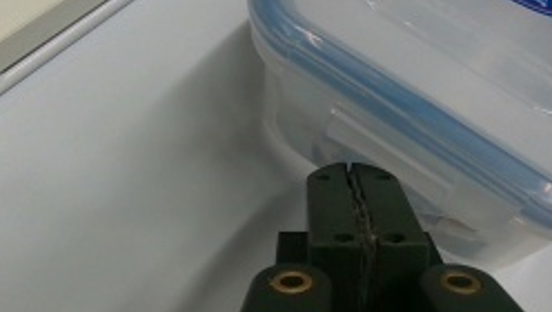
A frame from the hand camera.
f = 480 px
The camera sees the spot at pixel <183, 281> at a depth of 0.12 m.
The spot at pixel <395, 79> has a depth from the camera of 0.09 m.
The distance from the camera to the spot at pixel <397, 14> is 0.10 m.
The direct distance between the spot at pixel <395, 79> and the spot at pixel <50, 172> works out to 0.09 m.
